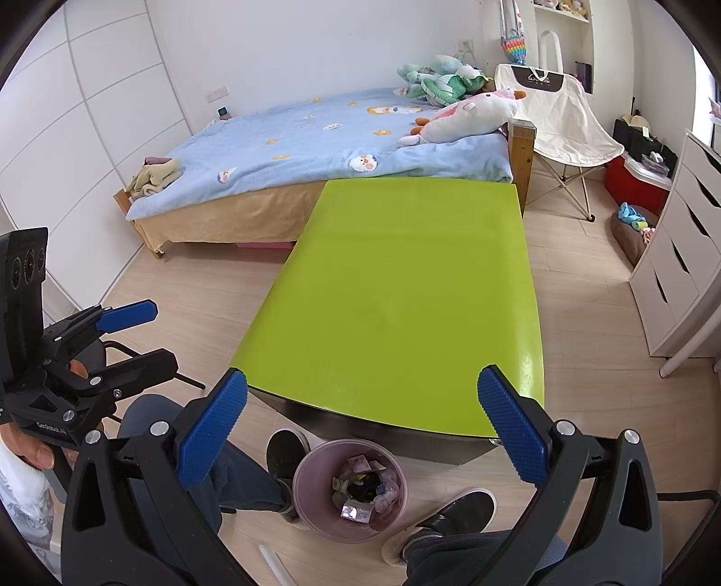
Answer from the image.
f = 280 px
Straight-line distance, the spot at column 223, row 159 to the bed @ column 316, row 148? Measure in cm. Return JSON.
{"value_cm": 57.1}
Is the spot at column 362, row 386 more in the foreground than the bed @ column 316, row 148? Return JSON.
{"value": true}
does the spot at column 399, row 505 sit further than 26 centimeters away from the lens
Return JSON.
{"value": true}
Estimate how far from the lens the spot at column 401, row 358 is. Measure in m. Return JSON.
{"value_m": 0.362}
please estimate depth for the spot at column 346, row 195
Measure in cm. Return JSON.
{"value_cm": 66.0}
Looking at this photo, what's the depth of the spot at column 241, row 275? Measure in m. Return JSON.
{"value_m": 1.157}
